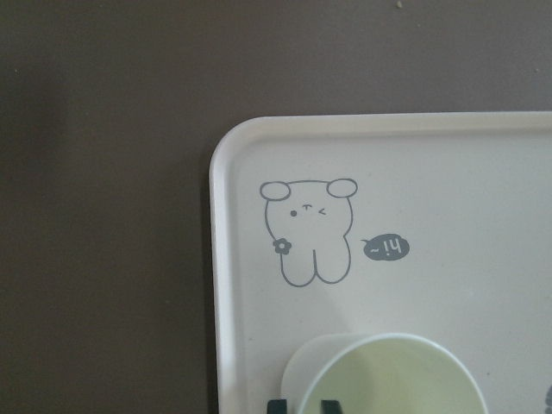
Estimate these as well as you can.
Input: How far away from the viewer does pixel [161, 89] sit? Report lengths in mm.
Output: 246 mm.
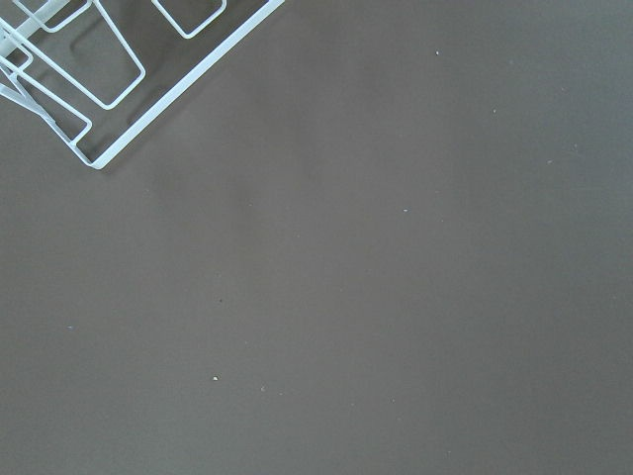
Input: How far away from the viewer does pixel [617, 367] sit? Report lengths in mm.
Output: 355 mm.
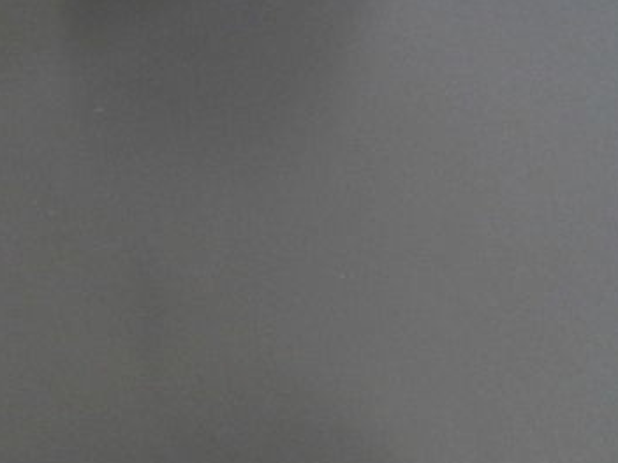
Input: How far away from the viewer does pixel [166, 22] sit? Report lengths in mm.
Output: 234 mm.
